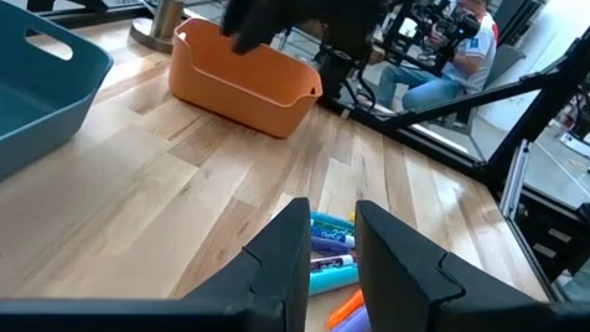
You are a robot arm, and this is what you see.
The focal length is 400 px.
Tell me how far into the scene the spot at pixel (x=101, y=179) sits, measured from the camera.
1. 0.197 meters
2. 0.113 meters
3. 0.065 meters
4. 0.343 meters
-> 4
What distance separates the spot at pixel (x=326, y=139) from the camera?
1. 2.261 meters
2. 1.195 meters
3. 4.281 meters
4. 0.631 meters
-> 4
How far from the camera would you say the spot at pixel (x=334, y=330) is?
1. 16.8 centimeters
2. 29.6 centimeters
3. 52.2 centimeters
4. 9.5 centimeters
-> 2
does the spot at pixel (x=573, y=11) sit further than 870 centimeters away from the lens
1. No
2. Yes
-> 1
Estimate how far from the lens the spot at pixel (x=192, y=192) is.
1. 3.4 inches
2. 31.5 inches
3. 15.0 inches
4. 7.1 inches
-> 3
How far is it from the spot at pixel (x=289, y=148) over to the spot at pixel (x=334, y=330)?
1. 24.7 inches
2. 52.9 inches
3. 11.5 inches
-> 3
